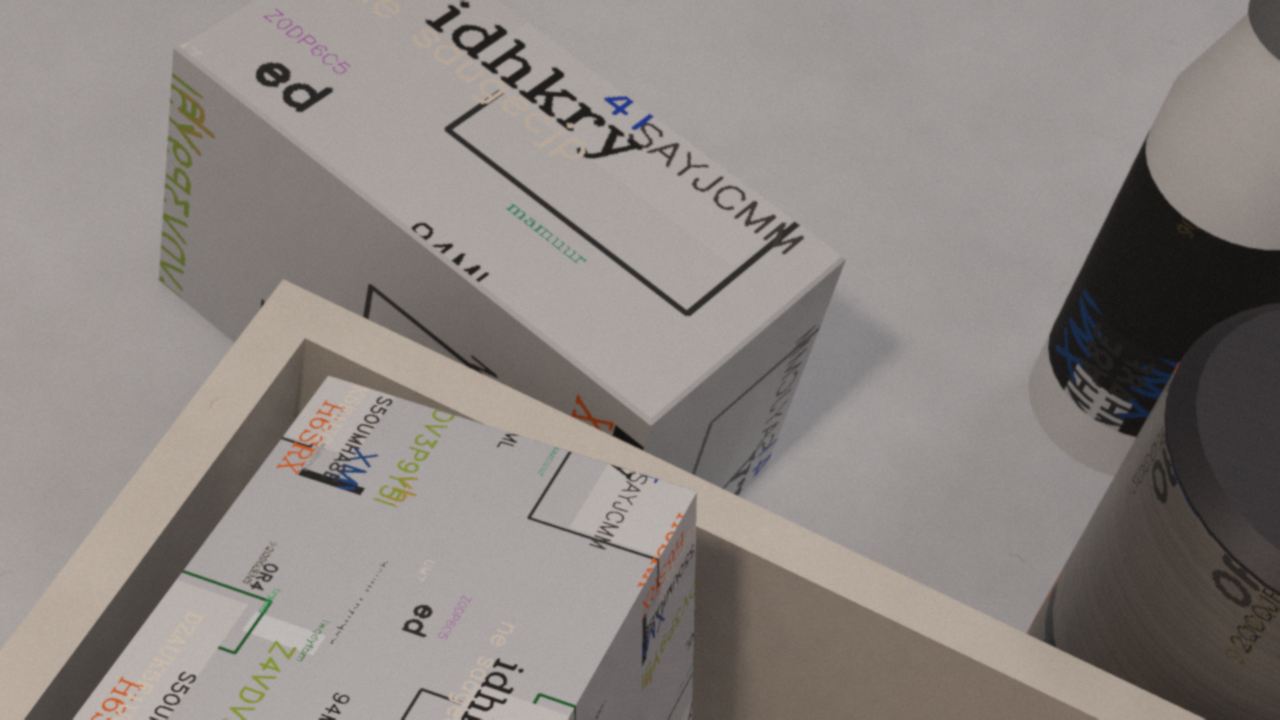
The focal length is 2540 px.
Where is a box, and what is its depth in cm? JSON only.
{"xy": [490, 219], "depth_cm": 49.0}
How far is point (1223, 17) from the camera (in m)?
0.68
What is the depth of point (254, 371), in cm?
45.5
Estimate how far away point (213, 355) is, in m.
0.55
